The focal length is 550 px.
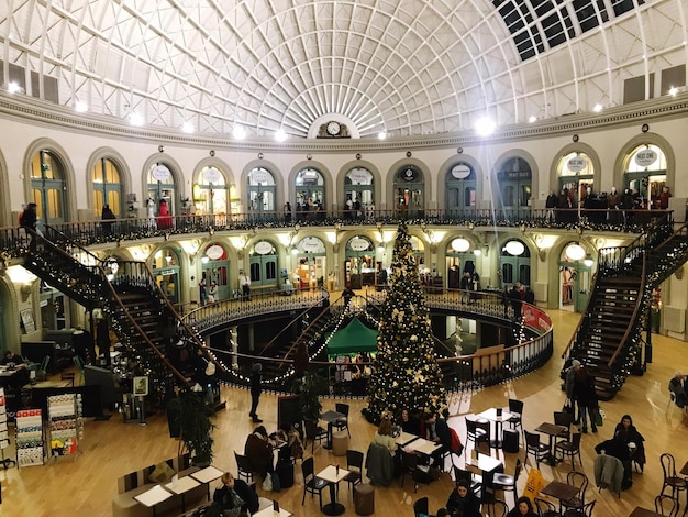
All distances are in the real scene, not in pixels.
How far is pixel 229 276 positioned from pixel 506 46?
18.7 metres

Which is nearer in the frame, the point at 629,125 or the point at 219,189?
the point at 629,125

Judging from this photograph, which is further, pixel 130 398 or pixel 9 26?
pixel 9 26

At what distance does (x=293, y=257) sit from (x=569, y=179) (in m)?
15.5

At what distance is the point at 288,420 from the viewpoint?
41.7 feet

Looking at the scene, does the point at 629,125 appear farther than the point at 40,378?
Yes

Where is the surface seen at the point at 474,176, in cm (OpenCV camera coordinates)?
(733, -461, 3080)

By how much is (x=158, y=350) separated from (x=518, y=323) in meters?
14.8

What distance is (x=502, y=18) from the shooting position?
26203mm

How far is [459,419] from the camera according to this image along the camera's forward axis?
13.6 metres

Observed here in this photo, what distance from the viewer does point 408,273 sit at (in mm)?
12734

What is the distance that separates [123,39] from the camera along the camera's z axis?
2294cm

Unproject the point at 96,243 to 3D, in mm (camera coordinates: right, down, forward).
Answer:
(-9237, -553, 20406)

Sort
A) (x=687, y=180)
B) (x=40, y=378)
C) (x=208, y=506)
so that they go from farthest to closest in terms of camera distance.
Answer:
(x=687, y=180)
(x=40, y=378)
(x=208, y=506)

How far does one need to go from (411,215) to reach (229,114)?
11706mm

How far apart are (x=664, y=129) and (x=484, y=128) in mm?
9365

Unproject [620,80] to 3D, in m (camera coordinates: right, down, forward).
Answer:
(11.79, -7.57, 23.36)

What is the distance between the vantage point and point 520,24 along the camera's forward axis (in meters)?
26.0

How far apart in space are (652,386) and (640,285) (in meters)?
3.15

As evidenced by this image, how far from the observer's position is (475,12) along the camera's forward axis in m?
26.6

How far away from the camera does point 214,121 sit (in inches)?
1154

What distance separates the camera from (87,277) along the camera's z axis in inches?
633

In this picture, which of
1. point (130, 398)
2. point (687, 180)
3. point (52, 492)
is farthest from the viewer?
point (687, 180)
